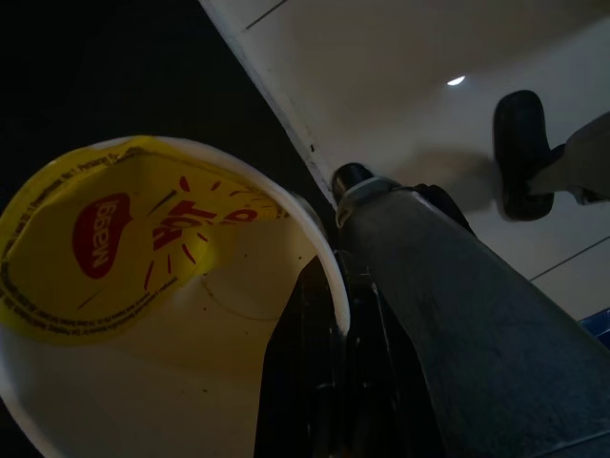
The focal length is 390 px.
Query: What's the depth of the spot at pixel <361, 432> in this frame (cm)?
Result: 6.5 centimetres.
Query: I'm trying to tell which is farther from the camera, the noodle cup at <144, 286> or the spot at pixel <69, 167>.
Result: The noodle cup at <144, 286>.
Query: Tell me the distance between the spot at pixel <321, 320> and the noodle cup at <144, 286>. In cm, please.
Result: 6.4 centimetres.
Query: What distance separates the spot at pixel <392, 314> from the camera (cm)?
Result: 7.7 centimetres.
